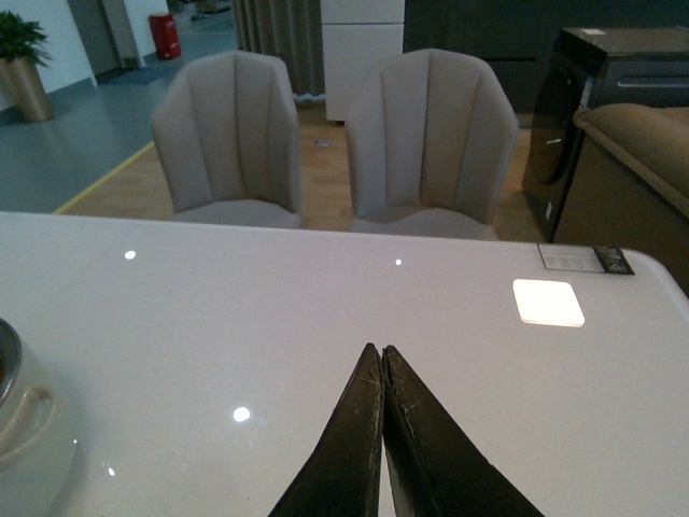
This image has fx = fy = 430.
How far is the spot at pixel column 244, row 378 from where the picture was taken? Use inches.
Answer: 20.7
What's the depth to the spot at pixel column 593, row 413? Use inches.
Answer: 19.0
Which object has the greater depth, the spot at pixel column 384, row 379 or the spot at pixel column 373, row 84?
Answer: spot at pixel column 373, row 84
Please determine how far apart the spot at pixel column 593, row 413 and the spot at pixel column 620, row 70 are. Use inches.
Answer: 60.6
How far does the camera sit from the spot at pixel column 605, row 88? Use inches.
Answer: 61.9
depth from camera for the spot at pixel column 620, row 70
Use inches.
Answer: 60.4
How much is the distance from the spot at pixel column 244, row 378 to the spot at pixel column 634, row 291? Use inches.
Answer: 23.5
